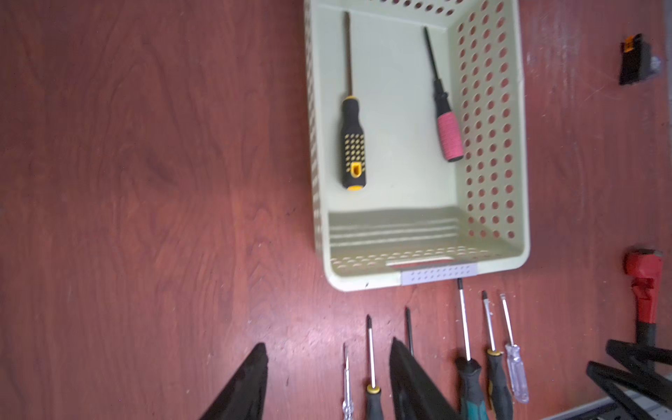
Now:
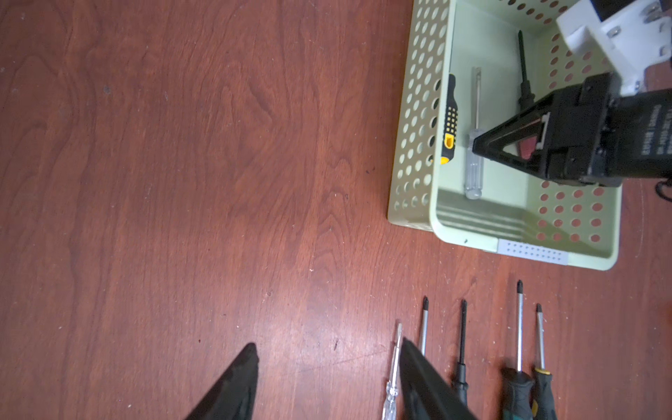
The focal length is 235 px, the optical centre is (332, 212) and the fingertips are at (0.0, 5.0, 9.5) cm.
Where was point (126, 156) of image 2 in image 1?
[38, 266]
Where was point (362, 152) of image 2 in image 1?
[279, 196]
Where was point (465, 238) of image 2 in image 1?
[366, 281]
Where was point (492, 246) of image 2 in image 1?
[396, 281]
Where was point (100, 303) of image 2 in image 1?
[48, 407]
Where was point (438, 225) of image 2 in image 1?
[335, 279]
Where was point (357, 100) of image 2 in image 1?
[264, 147]
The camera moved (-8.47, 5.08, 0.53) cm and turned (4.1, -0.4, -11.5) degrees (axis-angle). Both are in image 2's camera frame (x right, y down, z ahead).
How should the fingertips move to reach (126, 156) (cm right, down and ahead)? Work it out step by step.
In image 1: (38, 266)
Lens distortion: small
Without the rotation = (38, 266) rotated by (-4.1, 0.4, 11.5) degrees = (33, 223)
Shift in x = 33 - 126 = -93 px
Pixels from centre = 33 - 332 = -299 px
Depth = (focal length · move right - pixels from centre · move ahead) / shift = (235 · (-8.47) - (-299) · 0.53) / (-93) = (-1990.45 - (-158.47)) / (-93) = -1831.98 / (-93) = 19.7 cm
Right of the camera ≈ -17.3 cm
Down from the camera ≈ -4.4 cm
Offset = (right, down, depth) - fingertips = (-17.3, -4.4, 19.7) - (0.0, 5.0, 9.5) = (-17.3, -9.4, 10.2) cm
If I closed now, would that point be between the fingertips? no
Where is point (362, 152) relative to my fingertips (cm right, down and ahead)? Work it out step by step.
In image 1: (279, 196)
Lens distortion: small
Without the rotation = (279, 196) rotated by (-4.1, 0.4, 11.5) degrees = (283, 203)
Shift in x = 283 - 362 = -79 px
Pixels from centre = 283 - 332 = -49 px
Depth = (focal length · move right - pixels from centre · move ahead) / shift = (235 · (-8.47) - (-49) · 0.53) / (-79) = (-1990.45 - (-25.97)) / (-79) = -1964.48 / (-79) = 24.9 cm
Right of the camera ≈ 3.2 cm
Down from the camera ≈ -5.9 cm
Offset = (right, down, depth) - fingertips = (3.2, -5.9, 24.9) - (0.0, 5.0, 9.5) = (3.2, -10.9, 15.4) cm
If I closed now, would that point be between the fingertips? no
